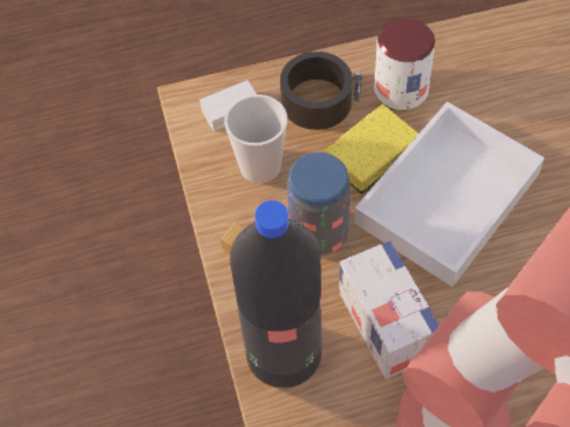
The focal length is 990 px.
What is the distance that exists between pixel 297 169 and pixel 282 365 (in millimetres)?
222

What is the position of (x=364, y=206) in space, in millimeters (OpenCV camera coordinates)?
(98, -9, 1214)

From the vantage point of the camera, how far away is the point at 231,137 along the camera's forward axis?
3.912ft

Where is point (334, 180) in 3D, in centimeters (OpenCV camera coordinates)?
(5.6, -3.8, 112.0)

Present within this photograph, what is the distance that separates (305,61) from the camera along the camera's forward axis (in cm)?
131.9

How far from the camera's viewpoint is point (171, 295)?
211.6 cm

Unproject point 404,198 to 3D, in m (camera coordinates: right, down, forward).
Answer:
(0.152, -0.019, 1.250)

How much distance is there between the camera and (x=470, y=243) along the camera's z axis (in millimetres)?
1213

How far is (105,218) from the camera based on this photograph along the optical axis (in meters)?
2.219

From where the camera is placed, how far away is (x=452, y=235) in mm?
1220

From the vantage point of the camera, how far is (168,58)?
2.452m

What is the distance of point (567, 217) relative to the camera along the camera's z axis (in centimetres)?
72.2

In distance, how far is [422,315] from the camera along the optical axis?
1.085 m
